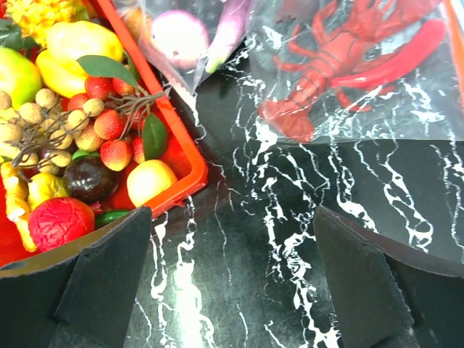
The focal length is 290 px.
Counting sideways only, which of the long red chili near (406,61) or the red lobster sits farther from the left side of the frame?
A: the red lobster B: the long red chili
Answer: B
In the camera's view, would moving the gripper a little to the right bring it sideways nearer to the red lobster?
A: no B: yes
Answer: B
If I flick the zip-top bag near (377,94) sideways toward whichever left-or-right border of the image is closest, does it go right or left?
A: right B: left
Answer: A
